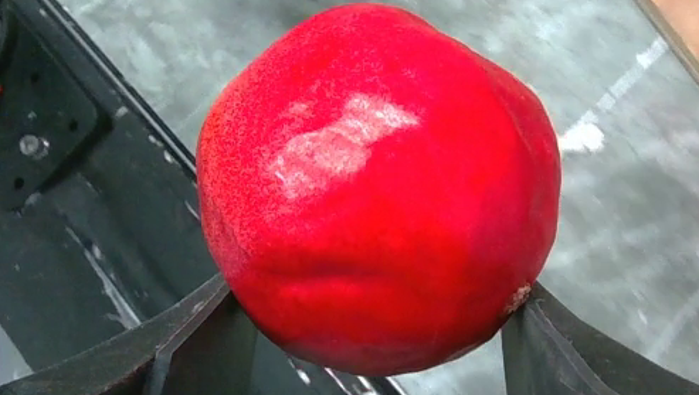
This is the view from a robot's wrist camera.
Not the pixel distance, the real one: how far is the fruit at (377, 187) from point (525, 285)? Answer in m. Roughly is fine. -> 0.04 m
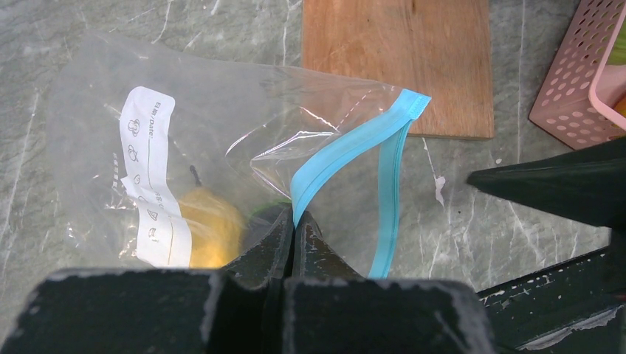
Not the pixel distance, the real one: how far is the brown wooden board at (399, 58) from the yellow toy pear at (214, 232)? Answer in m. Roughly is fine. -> 0.27 m
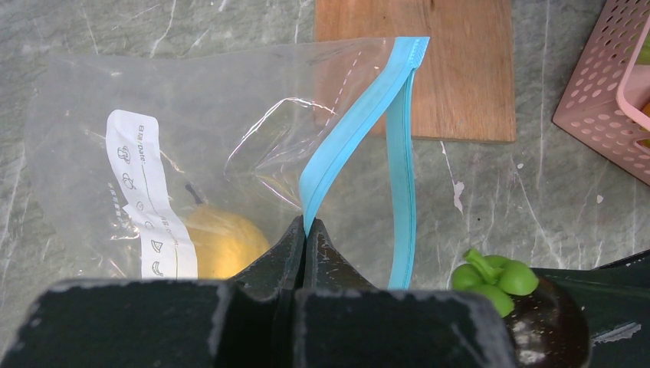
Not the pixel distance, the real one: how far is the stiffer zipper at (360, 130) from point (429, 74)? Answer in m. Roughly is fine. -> 0.25 m
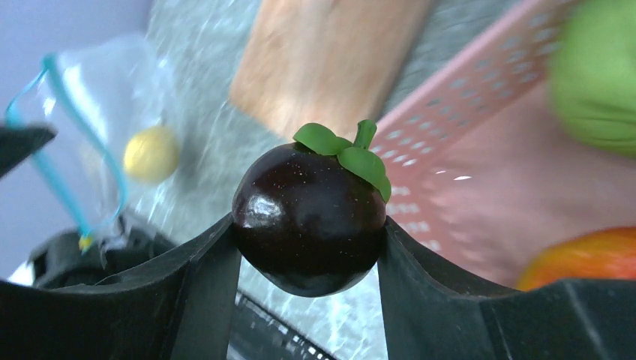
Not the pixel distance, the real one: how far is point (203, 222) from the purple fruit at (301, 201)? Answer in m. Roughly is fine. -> 0.38 m
